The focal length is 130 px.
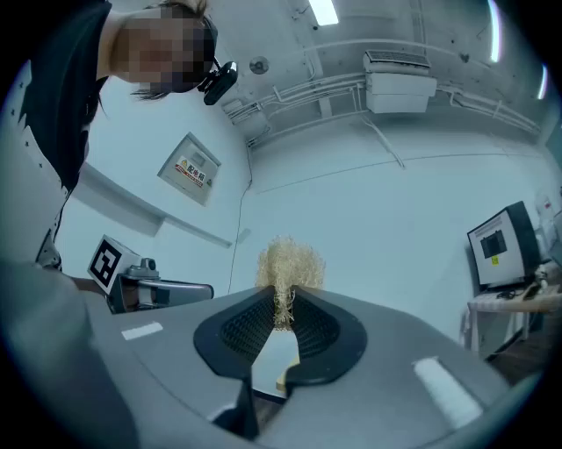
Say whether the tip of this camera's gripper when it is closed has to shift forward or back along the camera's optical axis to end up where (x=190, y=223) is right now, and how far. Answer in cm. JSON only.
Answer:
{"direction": "forward", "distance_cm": 77.1}

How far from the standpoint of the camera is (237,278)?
118.3 centimetres

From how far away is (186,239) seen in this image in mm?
853

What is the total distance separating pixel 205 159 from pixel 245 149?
784 mm

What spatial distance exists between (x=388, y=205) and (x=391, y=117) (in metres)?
1.560

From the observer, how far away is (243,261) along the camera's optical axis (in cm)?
123.8

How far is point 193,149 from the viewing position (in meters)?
0.972

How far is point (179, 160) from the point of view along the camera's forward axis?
2.751ft

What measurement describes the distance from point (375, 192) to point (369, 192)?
0.179 feet

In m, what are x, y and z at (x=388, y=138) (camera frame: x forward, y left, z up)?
(1.174, -1.217, 0.993)

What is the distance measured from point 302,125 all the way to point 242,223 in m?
1.530

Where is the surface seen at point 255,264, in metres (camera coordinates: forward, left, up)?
(1.178, 0.271, -0.392)

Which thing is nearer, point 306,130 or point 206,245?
point 206,245

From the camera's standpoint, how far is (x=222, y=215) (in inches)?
46.54

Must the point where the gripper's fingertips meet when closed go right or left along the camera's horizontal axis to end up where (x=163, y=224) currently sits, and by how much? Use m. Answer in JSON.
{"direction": "left", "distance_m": 0.813}

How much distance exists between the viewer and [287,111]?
153.8cm

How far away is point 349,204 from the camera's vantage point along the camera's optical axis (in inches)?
42.19

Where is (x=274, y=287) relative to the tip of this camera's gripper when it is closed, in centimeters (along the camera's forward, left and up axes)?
(0.0, 0.2, -0.3)

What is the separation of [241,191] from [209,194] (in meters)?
0.448

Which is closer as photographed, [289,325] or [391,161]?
[289,325]

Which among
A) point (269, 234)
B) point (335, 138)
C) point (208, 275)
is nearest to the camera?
point (208, 275)

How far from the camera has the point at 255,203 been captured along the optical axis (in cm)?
150.5

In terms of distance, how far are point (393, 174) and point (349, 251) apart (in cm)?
86.2

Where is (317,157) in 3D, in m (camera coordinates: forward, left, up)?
(1.429, -0.371, 0.752)

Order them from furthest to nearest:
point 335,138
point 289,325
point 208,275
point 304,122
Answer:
point 304,122 > point 335,138 > point 208,275 > point 289,325

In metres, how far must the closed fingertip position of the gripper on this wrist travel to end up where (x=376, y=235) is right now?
1.050

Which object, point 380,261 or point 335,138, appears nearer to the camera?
point 380,261
